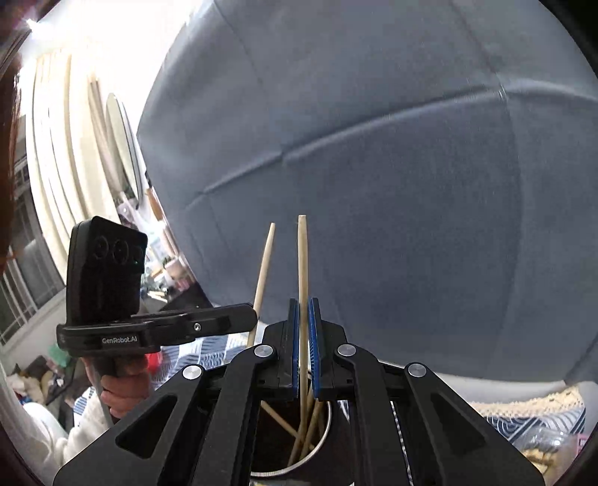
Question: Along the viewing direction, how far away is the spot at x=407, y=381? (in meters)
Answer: 0.063 meters.

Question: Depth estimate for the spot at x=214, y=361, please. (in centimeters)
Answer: 44.1 centimeters.

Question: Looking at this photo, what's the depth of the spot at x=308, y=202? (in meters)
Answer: 0.236 meters.

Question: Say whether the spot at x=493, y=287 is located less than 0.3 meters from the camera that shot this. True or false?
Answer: True.

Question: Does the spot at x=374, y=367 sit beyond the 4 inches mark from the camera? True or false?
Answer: False.

